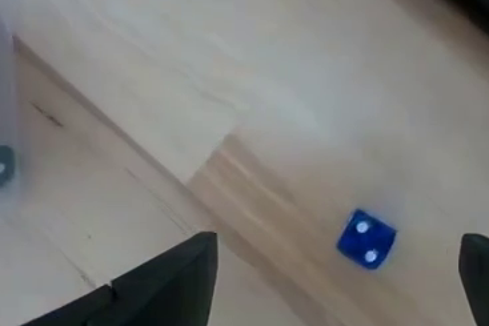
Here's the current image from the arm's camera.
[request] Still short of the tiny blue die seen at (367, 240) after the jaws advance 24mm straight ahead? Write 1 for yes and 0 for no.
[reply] 0
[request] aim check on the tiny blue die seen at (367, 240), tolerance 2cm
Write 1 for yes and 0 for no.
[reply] 1
